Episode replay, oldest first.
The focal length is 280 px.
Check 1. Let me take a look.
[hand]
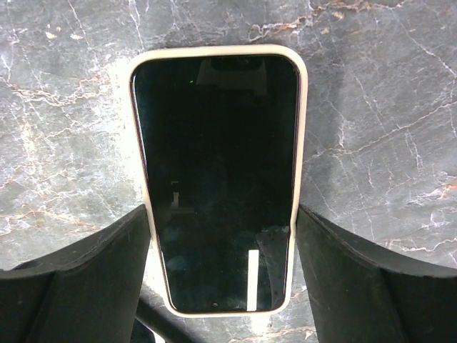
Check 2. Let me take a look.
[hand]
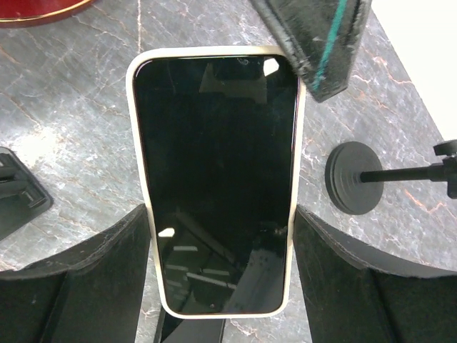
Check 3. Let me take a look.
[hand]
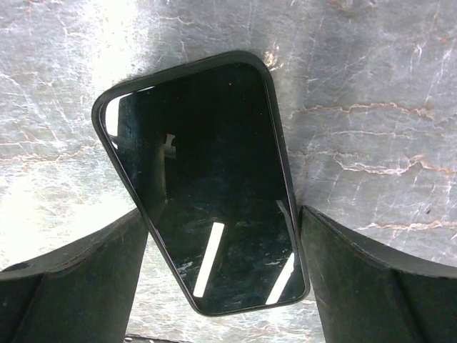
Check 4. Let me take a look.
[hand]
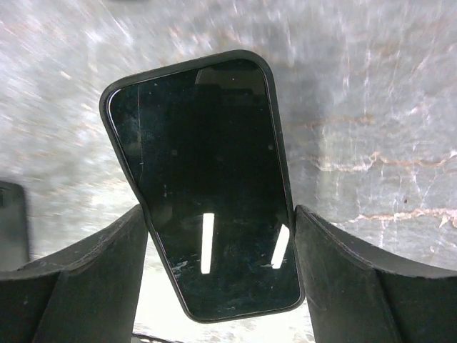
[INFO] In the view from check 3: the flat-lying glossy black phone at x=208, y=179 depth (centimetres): 13
